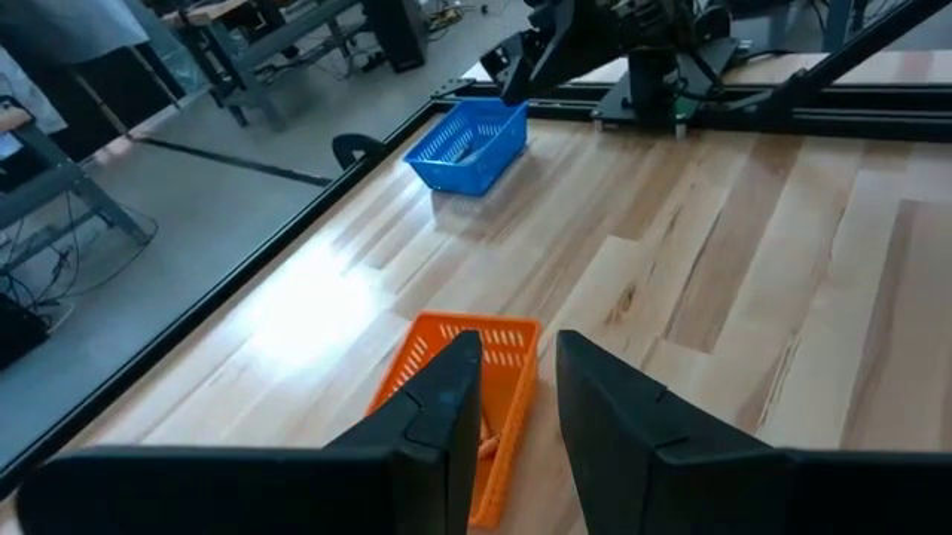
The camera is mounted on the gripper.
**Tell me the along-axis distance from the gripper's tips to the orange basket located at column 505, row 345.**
approx. 25.3 cm

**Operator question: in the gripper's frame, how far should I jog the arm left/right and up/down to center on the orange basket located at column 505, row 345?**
1.0 cm right, 13.6 cm down

